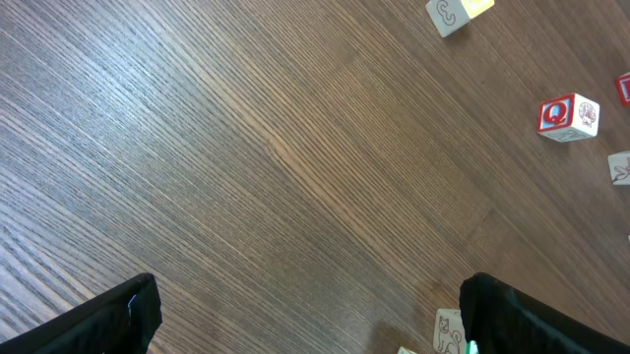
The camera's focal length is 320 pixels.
- which farther point 98,82 vs point 82,308: point 98,82
- distance between point 107,45 and point 188,199: 10 cm
- direct distance point 82,308–point 98,82: 15 cm
- point 320,264 depth from viewpoint: 21 cm
- point 107,45 depth: 18 cm
- straight-line distance point 202,214 to point 320,264: 8 cm
- closest to lens, point 188,199 or point 447,289: point 188,199
